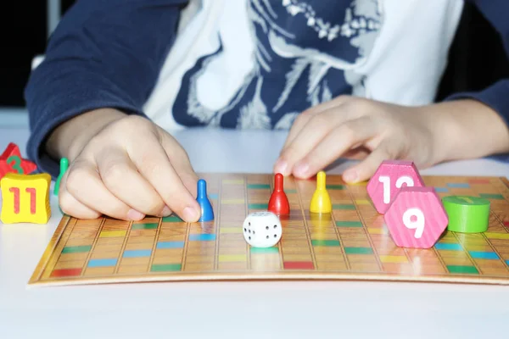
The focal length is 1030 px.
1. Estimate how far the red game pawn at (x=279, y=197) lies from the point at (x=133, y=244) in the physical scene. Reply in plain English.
They're about 9.6 centimetres apart.
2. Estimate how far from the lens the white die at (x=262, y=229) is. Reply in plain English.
I'd estimate 52.5 centimetres.
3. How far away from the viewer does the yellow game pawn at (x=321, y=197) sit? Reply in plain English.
Approximately 59.3 centimetres.
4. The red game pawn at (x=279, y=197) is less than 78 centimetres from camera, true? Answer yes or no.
Yes.
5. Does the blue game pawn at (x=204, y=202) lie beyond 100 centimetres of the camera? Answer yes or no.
No.
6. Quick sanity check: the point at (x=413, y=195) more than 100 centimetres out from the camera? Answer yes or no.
No.
